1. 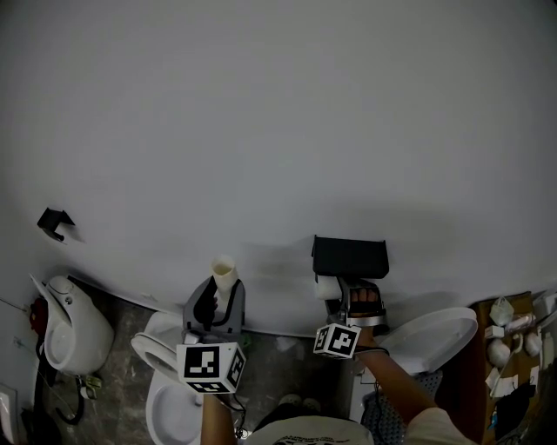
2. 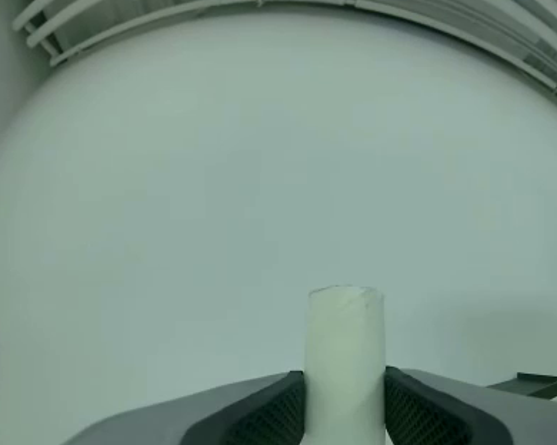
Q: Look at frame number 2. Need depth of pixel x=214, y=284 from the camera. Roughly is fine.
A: 28 centimetres
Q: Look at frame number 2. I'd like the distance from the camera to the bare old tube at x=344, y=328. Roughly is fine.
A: 9 centimetres
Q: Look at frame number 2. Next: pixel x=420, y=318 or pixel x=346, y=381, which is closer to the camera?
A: Pixel x=346, y=381
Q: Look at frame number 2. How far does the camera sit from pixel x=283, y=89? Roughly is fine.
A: 46 centimetres
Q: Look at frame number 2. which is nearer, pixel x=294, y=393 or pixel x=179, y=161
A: Pixel x=294, y=393
